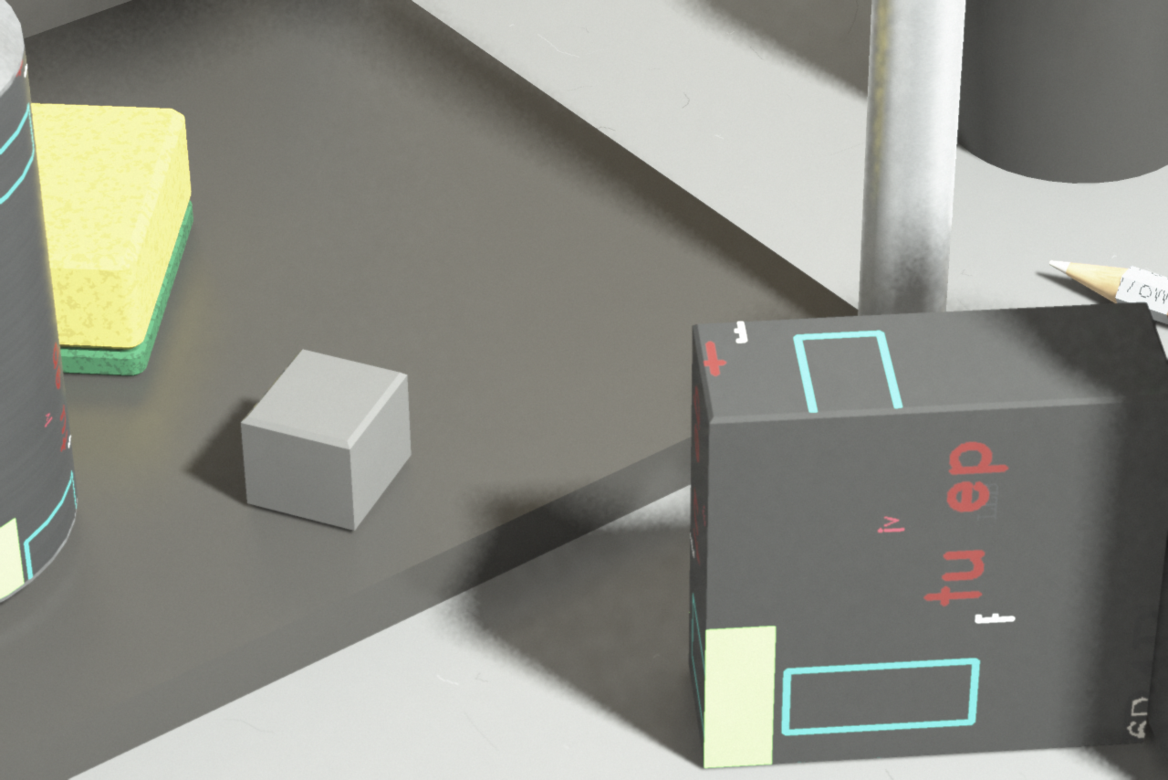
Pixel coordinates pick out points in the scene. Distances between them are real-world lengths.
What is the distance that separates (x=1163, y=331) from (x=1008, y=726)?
5.58 inches

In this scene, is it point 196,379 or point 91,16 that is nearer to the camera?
point 196,379

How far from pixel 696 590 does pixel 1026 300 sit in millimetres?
155

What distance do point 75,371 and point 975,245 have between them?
0.201m

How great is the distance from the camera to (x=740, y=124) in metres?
0.822

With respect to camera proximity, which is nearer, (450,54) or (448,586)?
(448,586)

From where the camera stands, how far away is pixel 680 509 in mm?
705

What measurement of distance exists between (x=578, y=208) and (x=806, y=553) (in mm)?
176

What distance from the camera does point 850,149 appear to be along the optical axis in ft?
2.666

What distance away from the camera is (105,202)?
722 millimetres

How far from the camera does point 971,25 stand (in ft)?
2.575

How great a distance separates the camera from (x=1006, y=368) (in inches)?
23.89

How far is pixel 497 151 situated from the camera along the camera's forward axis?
2.595ft

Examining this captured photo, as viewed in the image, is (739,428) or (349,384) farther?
(349,384)

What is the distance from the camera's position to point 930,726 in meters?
0.640

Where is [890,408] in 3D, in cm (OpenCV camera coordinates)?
(5.2, 0.3, 59.8)

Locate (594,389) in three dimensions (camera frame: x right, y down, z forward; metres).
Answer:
(0.002, 0.000, 0.717)
